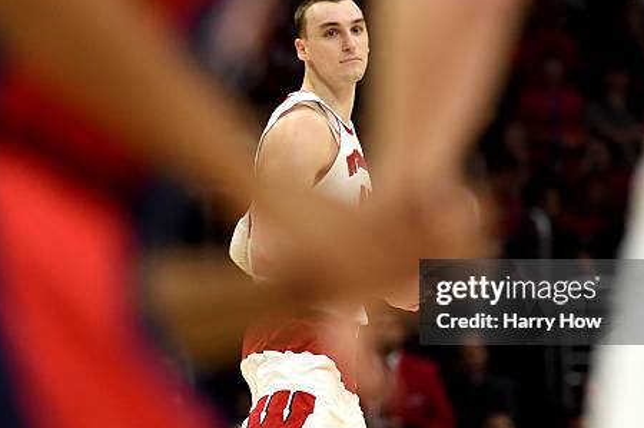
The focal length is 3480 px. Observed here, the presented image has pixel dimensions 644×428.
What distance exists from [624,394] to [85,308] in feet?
1.95

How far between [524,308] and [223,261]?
148 inches

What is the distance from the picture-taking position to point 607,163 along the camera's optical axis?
1571cm

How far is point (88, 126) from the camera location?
3.09m

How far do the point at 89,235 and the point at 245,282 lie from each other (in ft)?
0.53

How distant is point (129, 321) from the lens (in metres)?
3.12

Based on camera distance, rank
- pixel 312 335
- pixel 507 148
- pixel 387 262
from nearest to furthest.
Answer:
pixel 387 262, pixel 312 335, pixel 507 148

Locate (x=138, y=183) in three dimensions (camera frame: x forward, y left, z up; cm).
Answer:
(325, 17, 3)

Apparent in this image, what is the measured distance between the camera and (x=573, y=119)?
16.7 m

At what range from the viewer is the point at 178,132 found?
109 inches

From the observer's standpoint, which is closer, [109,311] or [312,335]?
[109,311]

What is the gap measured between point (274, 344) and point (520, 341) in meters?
2.42

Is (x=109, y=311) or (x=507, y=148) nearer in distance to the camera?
(x=109, y=311)

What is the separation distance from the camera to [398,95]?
277 cm

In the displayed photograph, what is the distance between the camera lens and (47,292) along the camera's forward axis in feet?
10.2

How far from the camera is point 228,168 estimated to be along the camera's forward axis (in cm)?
281

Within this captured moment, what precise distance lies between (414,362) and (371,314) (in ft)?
23.8

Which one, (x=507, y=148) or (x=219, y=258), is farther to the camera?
(x=507, y=148)

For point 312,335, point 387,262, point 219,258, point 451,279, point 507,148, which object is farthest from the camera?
point 507,148

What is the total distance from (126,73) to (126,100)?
0.12ft

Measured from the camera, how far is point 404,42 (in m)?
2.85

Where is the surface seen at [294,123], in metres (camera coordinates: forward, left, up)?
(8.63, 0.07, 0.22)

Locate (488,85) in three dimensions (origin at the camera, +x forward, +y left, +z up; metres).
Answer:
(3.02, -0.14, 0.11)
